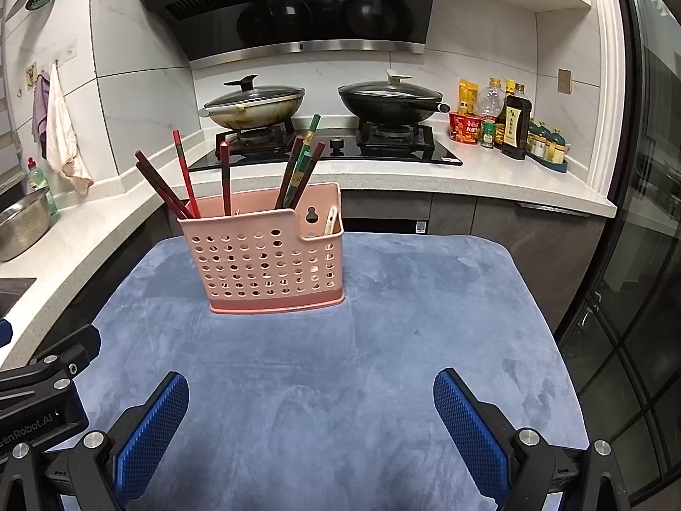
(1) In this photo, with respect to the blue cloth seen at (311, 470), does the red chopstick seen at (177, 140) appear left or right? Format: JSON
Solution: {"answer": "left"}
(2) Fingers open to 25 centimeters. Is the pink perforated holder seen at (259, 260) too wide for them? Format: JSON
Solution: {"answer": false}
(3) To be placed on the blue cloth seen at (311, 470), does the pink perforated holder seen at (259, 260) have to go down or up in the frame? Format: JSON
Solution: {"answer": "down"}
(4) The pink perforated holder seen at (259, 260) remains still. In the picture, must the red chopstick seen at (177, 140) travel down or up to get to it? Format: JSON
Solution: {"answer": "down"}
